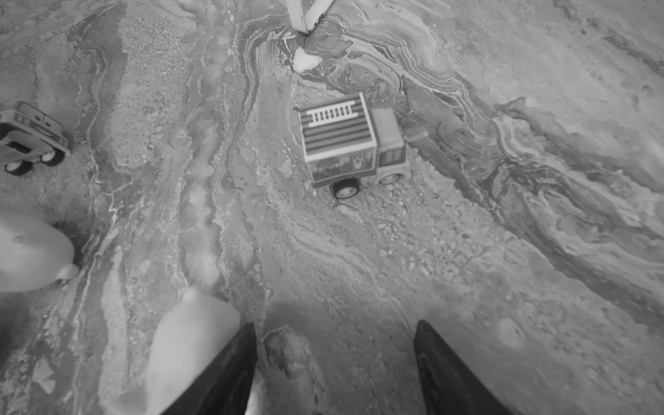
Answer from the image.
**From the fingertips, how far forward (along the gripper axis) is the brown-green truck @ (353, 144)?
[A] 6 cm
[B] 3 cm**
B

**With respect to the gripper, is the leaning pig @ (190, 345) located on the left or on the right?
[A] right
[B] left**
B

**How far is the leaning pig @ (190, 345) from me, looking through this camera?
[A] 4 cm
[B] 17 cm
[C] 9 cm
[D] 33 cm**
C

